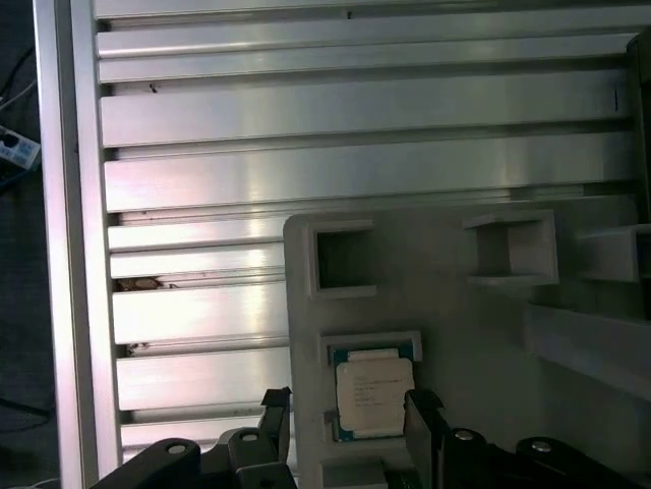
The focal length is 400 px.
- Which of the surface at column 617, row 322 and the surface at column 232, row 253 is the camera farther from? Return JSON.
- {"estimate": "surface at column 232, row 253"}
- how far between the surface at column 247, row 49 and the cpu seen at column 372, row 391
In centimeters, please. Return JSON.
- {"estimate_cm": 21.6}
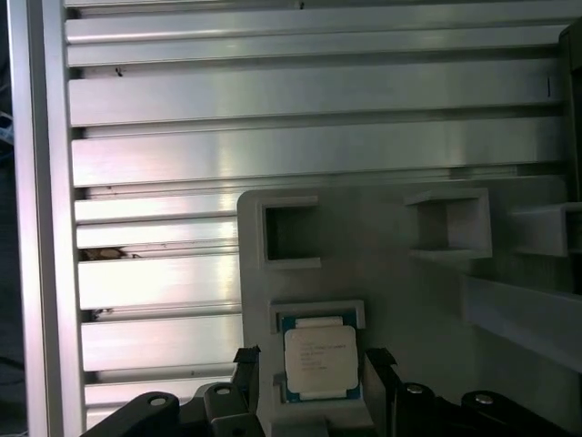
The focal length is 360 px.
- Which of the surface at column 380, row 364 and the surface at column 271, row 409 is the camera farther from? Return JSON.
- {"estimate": "surface at column 271, row 409"}
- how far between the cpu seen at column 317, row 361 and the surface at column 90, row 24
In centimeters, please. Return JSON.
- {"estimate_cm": 26.0}
